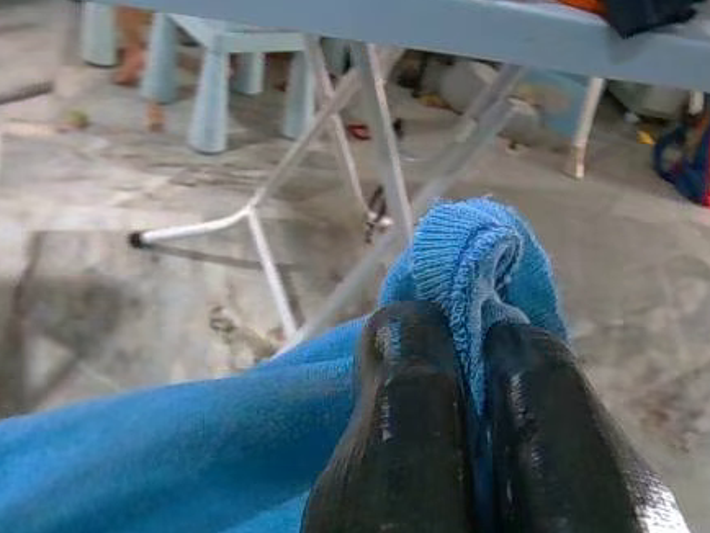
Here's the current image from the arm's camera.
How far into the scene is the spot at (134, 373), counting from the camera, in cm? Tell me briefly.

Looks like 110.7 cm.

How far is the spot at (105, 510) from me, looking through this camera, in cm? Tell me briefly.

Close to 10.8 cm.

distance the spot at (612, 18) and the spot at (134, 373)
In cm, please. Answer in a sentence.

They're about 88.6 cm apart.

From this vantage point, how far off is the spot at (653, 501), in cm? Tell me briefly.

5.7 cm from the camera.

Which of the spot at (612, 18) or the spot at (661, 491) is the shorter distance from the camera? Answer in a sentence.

The spot at (661, 491) sits closer.

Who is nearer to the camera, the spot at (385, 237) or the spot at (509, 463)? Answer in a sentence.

The closer one is the spot at (509, 463).

